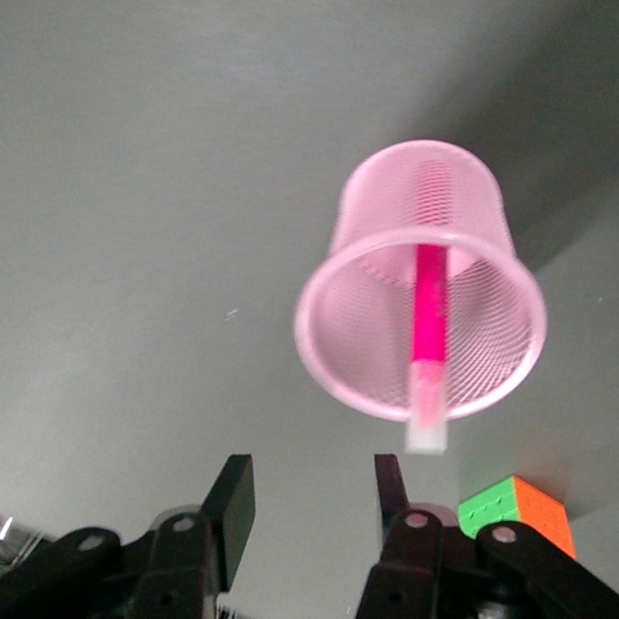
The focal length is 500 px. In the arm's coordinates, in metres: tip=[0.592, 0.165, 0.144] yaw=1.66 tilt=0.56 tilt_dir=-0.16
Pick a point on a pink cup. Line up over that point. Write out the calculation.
Pink cup: pixel (353, 297)
Where the gripper would land: (336, 398)
Gap right in the picture ≈ 0.000 m
Gap up in the picture ≈ 0.013 m
Picture right, in the arm's axes = (cos(yaw), sin(yaw)) = (cos(1.66), sin(1.66)) = (-0.089, 0.996)
Picture up, in the arm's axes = (-sin(yaw), cos(yaw)) = (-0.996, -0.089)
Move = gap right × picture right + gap up × picture up = 0.000 × (-0.089, 0.996) + 0.013 × (-0.996, -0.089) = (-0.013, -0.001) m
New position = tip + move = (0.592, 0.165) + (-0.013, -0.001) = (0.579, 0.164) m
Distance to move = √((-0.013)² + (-0.001)²) = 0.013 m
Lined up before moving (within 0.02 m)? 0.013 < 0.02, so yes
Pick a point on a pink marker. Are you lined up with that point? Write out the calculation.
Pink marker: pixel (428, 311)
Where the gripper would land: (336, 398)
Gap right in the picture ≈ 0.035 m
Gap up in the picture ≈ 0.022 m
Picture right, in the arm's axes = (cos(yaw), sin(yaw)) = (cos(1.66), sin(1.66)) = (-0.089, 0.996)
Picture up, in the arm's axes = (-sin(yaw), cos(yaw)) = (-0.996, -0.089)
Move = gap right × picture right + gap up × picture up = 0.035 × (-0.089, 0.996) + 0.022 × (-0.996, -0.089) = (-0.025, 0.033) m
New position = tip + move = (0.592, 0.165) + (-0.025, 0.033) = (0.567, 0.198) m
Distance to move = √((-0.025)² + 0.033²) = 0.041 m
Lined up (within 0.02 m)? 0.041 ≥ 0.02, so no
